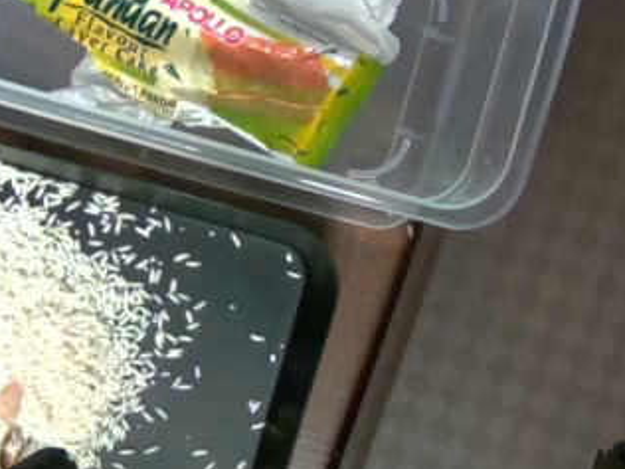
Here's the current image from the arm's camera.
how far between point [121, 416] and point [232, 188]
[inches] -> Close to 4.4 in.
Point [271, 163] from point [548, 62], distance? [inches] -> About 3.7 in apart.
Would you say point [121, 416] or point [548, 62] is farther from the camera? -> Point [121, 416] sits farther back.
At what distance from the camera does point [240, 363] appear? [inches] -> 11.3 in, roughly.
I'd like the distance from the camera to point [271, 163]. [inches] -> Somewhere near 8.9 in.
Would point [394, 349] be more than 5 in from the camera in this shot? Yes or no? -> Yes
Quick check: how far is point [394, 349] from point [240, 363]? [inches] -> The distance is about 2.8 in.
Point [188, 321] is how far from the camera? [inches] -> Estimated at 11.2 in.
